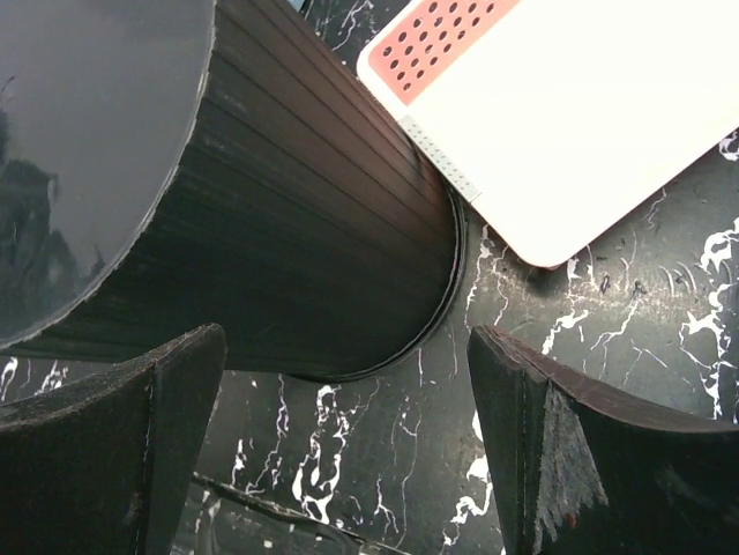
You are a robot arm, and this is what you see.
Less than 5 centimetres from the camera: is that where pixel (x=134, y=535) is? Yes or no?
no
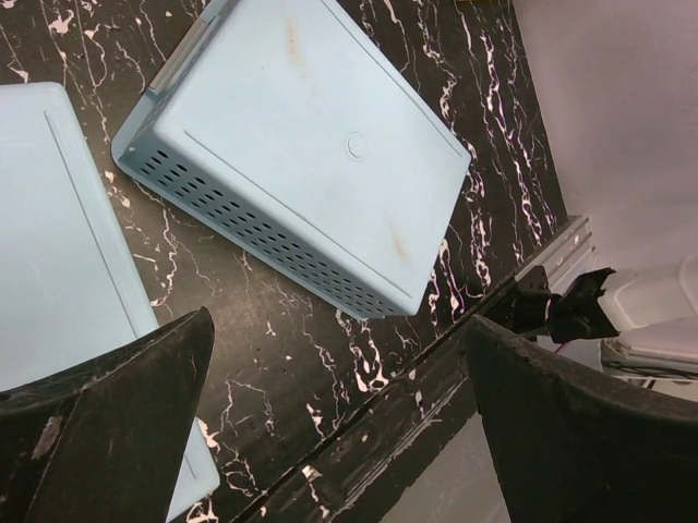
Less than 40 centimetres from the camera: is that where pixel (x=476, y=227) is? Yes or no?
no
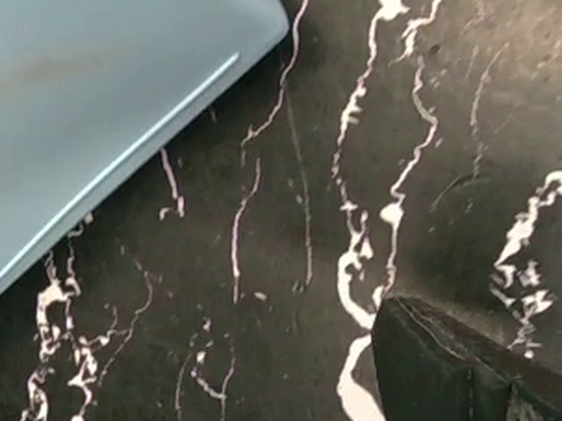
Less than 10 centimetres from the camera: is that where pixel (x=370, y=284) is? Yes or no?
no
